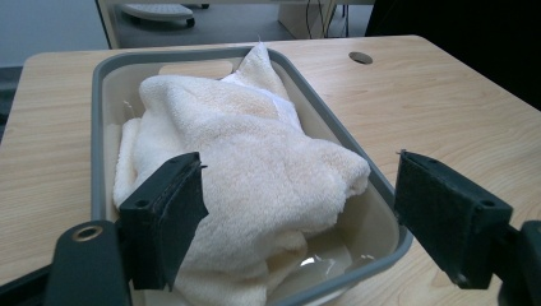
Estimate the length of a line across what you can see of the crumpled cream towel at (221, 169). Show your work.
Actual size: about 21.2 cm
Endpoints: (143, 80), (301, 259)
Size in pixels = sqrt((301 - 143)^2 + (259 - 80)^2) = 239 px
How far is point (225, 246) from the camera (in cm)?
15.5
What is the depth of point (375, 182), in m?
0.211
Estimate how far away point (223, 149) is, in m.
0.178
